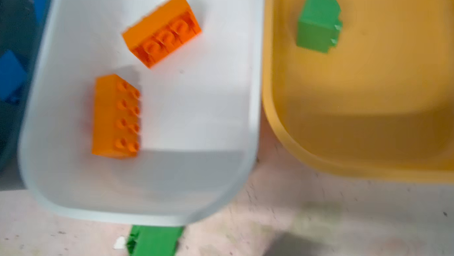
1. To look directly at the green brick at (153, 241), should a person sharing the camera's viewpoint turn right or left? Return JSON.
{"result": "left"}
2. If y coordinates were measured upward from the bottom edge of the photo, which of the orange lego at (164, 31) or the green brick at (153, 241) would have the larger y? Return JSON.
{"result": "the orange lego"}
